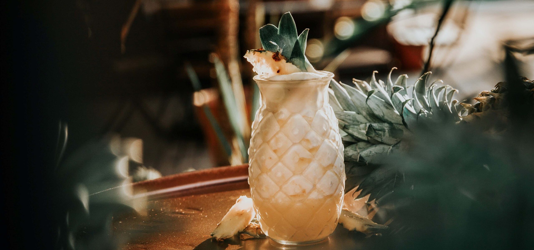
If you stretched a string from point (478, 189) straight to the pineapple shaped glass located at (296, 161), how long would it be? Report lengths in centimeters.
about 14.3cm
Please estimate how far the glass rim located at (261, 80) lies from the flared glass neck located at (294, 94). Report lengths in centimeters.
about 3.0cm
Estimate the real-world distance between the pineapple crown located at (285, 41) and the green agave leaf located at (231, 104). Report lengths in centimeters.
about 58.8cm
